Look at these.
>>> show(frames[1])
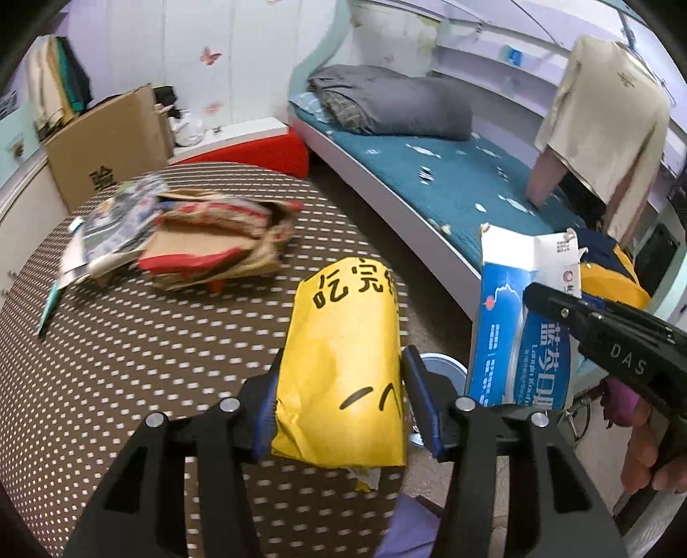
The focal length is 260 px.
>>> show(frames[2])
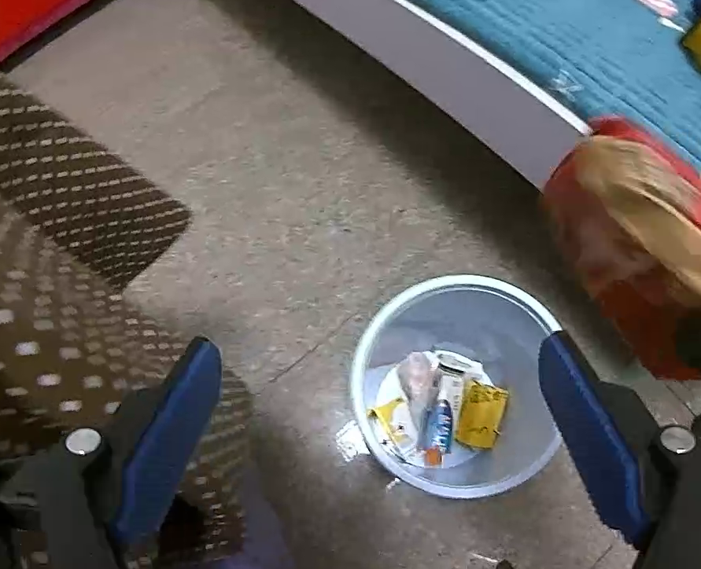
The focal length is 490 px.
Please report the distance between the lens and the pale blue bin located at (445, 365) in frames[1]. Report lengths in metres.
Approximately 0.643m.
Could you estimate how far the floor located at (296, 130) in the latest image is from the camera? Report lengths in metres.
That's 0.928m.
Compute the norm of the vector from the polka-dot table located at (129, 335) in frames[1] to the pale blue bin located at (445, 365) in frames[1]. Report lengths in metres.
Roughly 0.674m in a straight line.
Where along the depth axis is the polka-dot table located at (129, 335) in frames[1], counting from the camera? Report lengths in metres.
Around 0.147m.
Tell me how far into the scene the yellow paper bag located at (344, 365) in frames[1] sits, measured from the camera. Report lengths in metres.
About 0.090m.
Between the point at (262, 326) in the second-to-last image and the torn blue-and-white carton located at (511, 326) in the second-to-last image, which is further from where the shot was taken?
the point at (262, 326) in the second-to-last image
